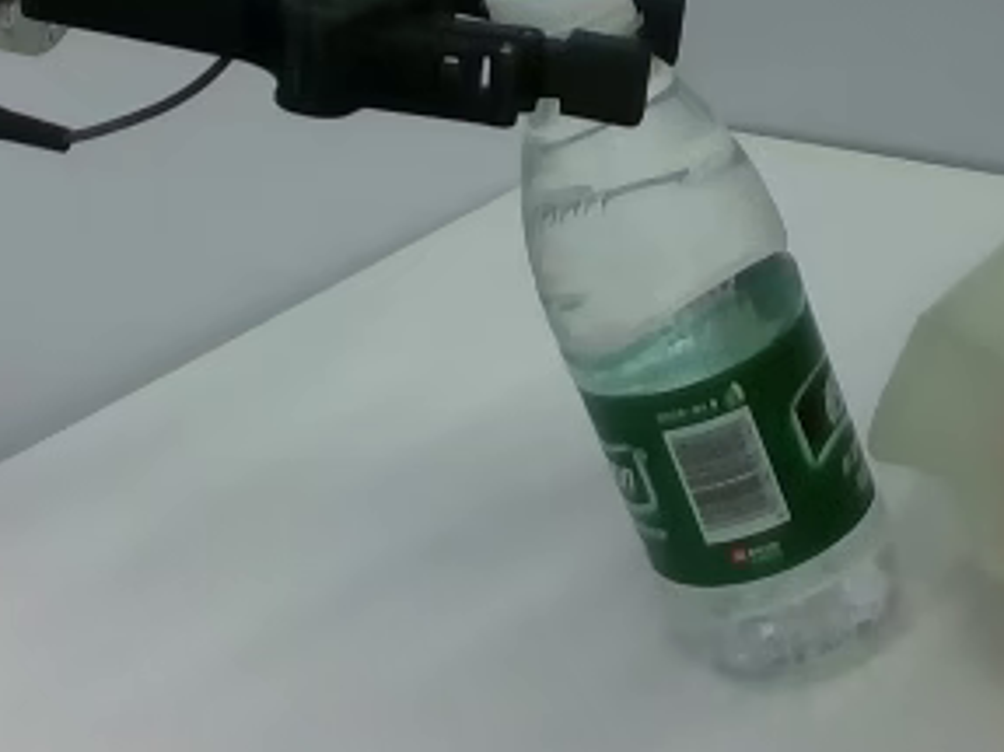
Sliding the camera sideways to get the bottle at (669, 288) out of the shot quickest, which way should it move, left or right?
left
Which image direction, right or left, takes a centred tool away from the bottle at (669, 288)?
left
